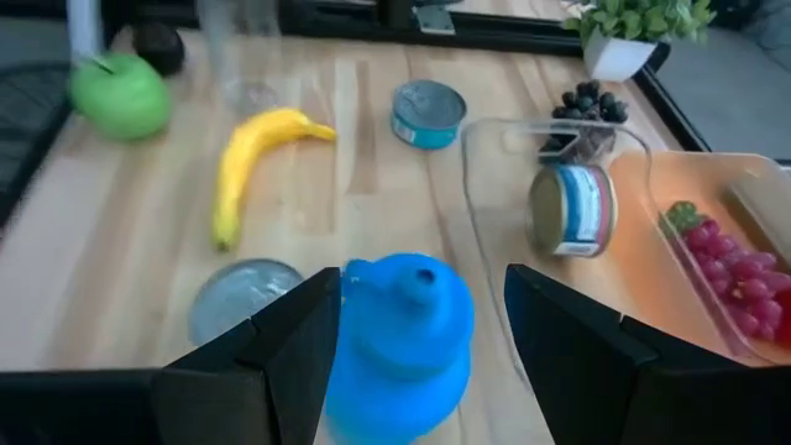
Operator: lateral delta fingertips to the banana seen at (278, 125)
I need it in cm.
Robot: 12.9cm to the left, approximately.
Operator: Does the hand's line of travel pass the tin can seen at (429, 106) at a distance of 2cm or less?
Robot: No.
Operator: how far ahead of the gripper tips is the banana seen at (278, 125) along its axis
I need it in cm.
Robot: Approx. 32.2cm.
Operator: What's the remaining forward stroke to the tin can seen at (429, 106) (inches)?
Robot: 14.7in or so.
